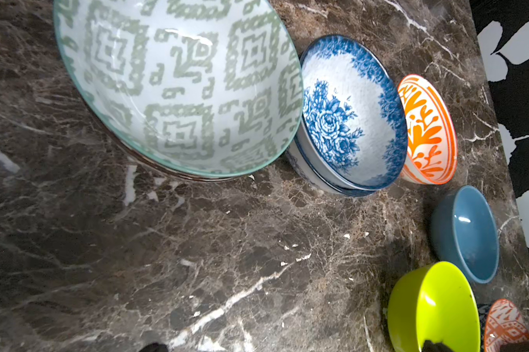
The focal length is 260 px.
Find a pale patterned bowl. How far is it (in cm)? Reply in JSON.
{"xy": [181, 58], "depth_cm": 16.8}
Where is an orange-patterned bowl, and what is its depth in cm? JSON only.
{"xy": [431, 145], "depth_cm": 30.1}
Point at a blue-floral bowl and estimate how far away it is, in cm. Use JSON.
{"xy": [351, 136], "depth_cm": 25.0}
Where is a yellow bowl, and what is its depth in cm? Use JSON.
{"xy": [431, 312], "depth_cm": 29.7}
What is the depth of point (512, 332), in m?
0.33
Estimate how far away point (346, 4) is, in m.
0.34
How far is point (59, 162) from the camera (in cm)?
15.3
